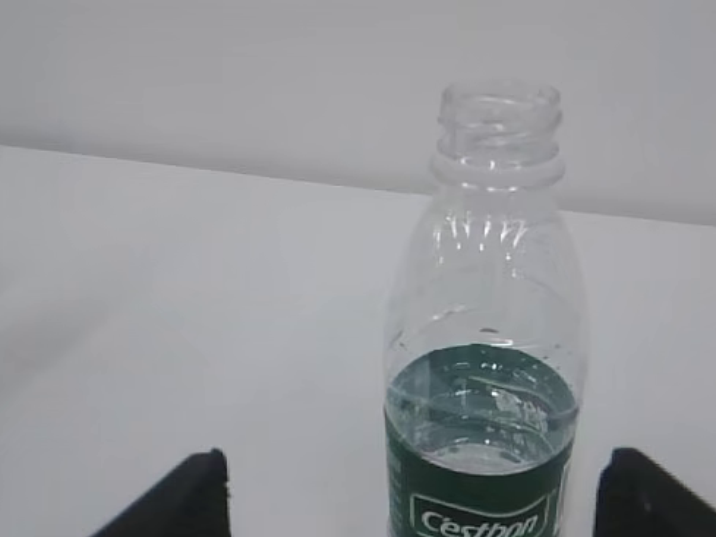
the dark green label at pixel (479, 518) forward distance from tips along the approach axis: 66 mm
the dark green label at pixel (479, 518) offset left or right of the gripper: Right 22 mm
